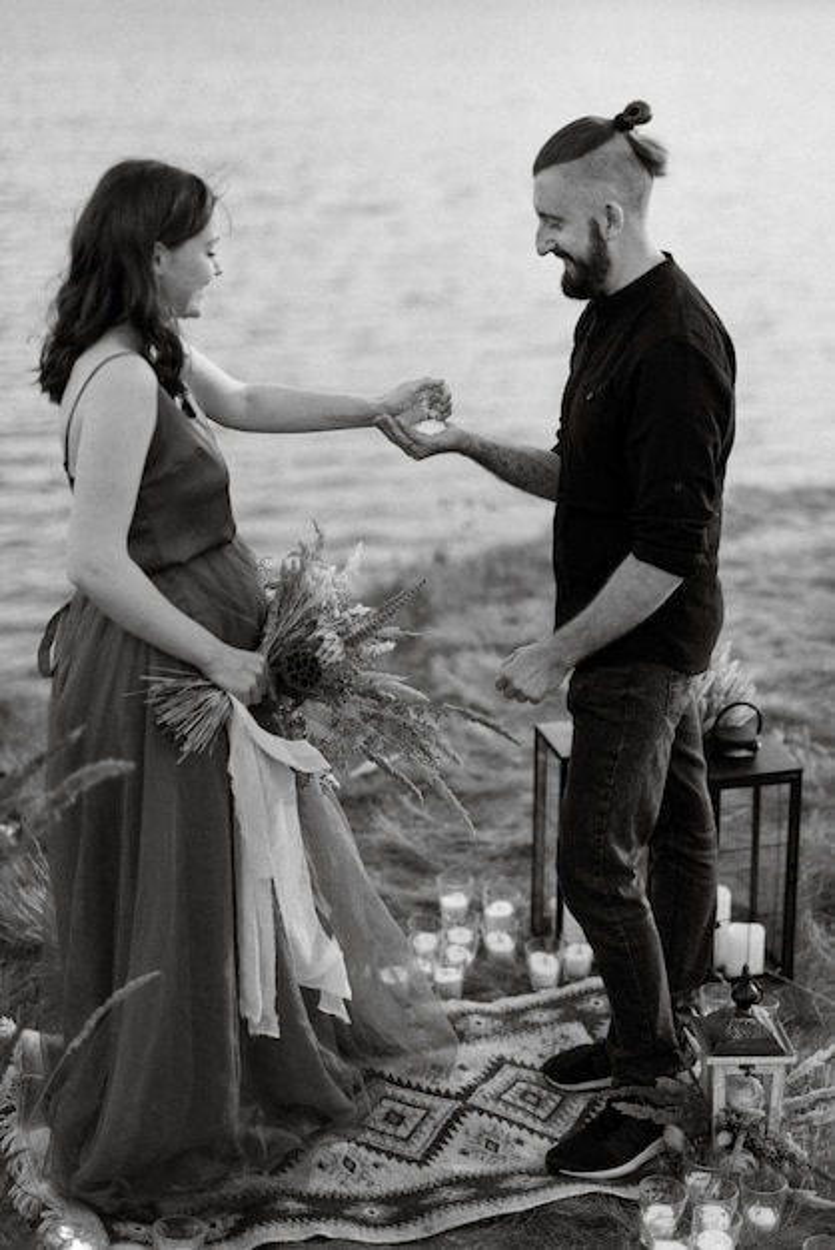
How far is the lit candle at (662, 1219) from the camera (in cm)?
258.4
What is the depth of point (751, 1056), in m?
2.734
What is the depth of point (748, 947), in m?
3.375
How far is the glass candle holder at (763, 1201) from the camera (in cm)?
263.5
